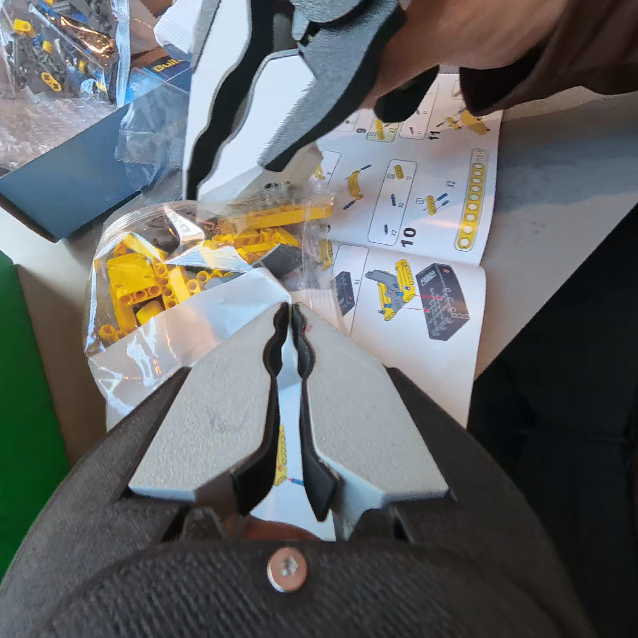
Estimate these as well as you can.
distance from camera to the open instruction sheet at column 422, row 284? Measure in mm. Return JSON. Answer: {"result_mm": 191}
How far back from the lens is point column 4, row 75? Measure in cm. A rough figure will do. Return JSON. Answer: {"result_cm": 28}
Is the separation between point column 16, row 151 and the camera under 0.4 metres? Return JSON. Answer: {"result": true}
